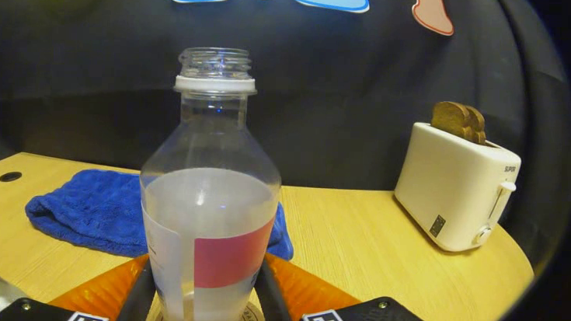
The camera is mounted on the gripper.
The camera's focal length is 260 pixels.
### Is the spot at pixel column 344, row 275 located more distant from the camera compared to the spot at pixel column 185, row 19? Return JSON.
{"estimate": false}

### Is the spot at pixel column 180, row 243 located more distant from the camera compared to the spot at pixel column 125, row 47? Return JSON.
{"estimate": false}

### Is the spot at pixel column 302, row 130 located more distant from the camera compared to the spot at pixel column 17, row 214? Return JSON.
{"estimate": true}

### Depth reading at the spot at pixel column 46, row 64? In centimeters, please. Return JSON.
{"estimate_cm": 31.0}

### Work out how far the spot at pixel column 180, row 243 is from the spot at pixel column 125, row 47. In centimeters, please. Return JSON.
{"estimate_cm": 45.5}

